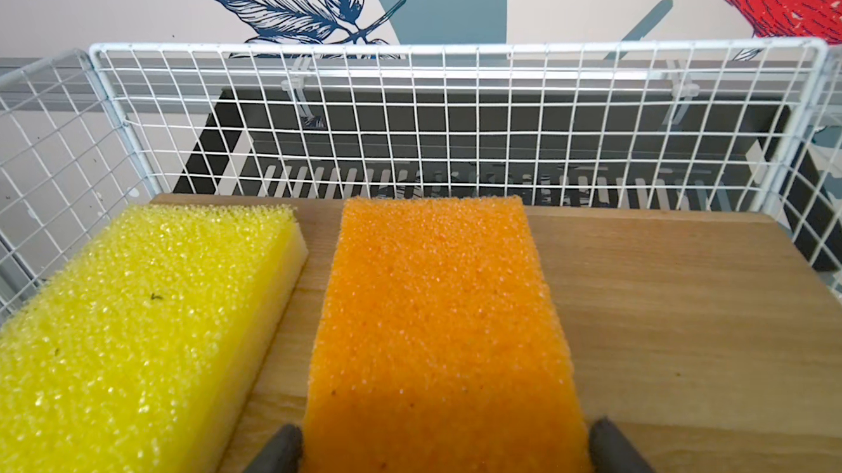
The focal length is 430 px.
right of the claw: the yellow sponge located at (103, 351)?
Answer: no
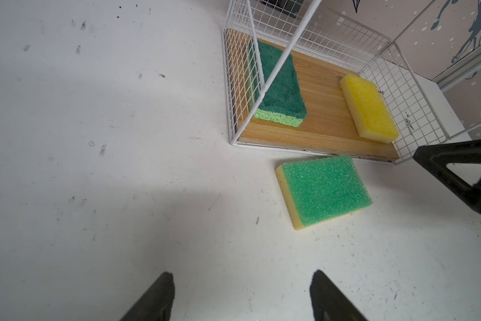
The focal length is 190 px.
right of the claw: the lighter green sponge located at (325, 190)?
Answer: yes
